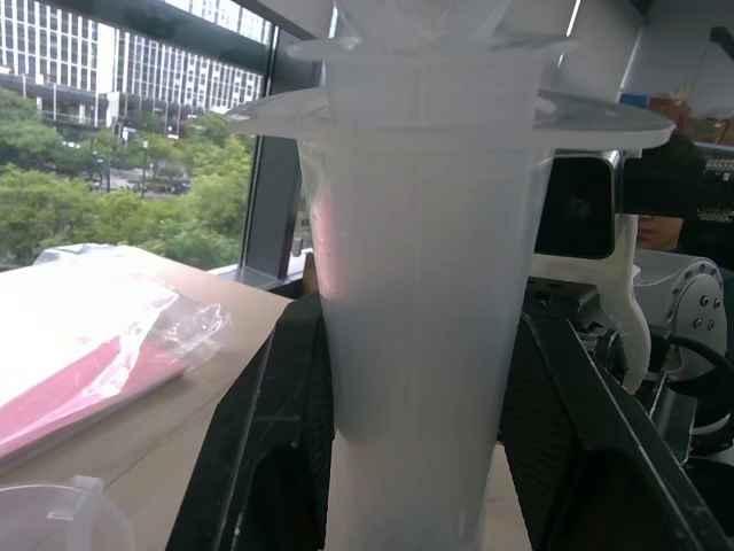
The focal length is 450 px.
Input: distance from camera to the spot at pixel (577,187)? Tell me briefly.
Output: About 14.9cm.
Input: Does the camera see the spot at pixel (174,346) at a greater distance than the spot at pixel (332,339)?
Output: Yes
Input: Is the spot at pixel (520,326) less than 11cm away from where the picture was taken?
Output: Yes
